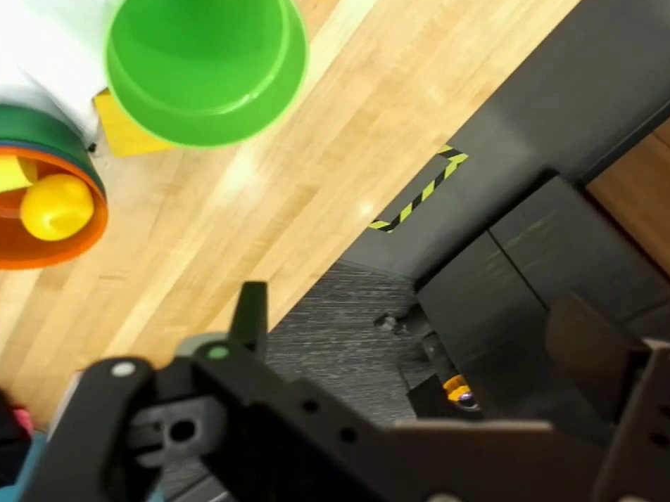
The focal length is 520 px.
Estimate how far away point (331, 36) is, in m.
0.41
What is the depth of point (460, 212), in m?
2.49
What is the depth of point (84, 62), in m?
0.32
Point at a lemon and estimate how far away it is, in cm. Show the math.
Location: (56, 207)
Edge pixels: (23, 224), (90, 190)
Size in pixels = √((90 - 23)² + (224 - 190)²) = 75 px
Actual size ≈ 5.2 cm
Depth = focal length × actual size / size in pixels = 520 × 5.2 / 75 = 36.1 cm
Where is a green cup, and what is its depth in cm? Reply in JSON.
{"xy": [207, 69], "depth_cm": 28.4}
